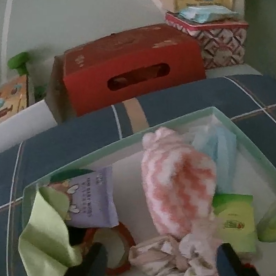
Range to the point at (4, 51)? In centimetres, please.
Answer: 57.9 centimeters
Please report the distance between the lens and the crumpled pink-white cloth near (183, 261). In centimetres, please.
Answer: 15.2 centimeters
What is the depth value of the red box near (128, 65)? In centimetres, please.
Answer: 48.5 centimeters
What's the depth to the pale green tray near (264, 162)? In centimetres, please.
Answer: 22.4 centimeters
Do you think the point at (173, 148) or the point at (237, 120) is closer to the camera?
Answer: The point at (173, 148)
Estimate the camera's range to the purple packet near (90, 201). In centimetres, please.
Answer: 19.6 centimeters
